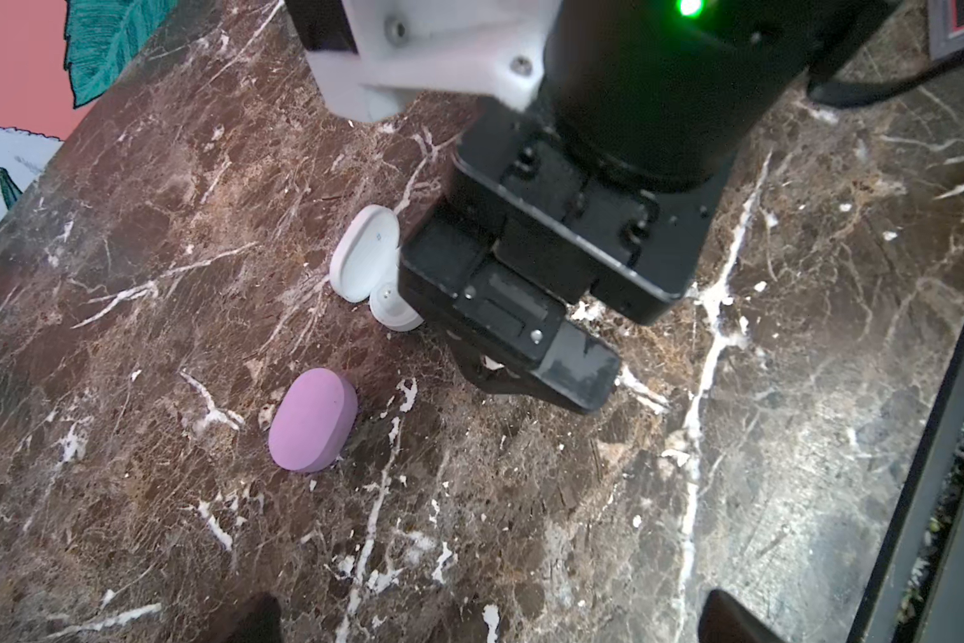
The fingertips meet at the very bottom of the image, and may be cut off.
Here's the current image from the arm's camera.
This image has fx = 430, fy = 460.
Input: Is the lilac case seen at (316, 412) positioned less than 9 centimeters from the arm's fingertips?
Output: no
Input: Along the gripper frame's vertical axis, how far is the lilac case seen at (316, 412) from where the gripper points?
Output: 4.8 centimeters down
